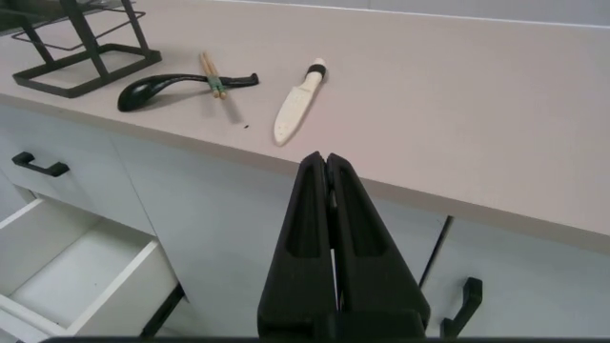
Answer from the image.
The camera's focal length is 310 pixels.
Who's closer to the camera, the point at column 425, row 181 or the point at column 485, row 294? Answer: the point at column 425, row 181
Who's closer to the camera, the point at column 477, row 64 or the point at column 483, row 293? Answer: the point at column 483, row 293
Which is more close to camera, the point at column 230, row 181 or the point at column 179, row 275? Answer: the point at column 230, row 181
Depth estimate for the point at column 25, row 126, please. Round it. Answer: 42 cm
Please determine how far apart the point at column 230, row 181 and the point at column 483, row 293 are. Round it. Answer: 30 cm
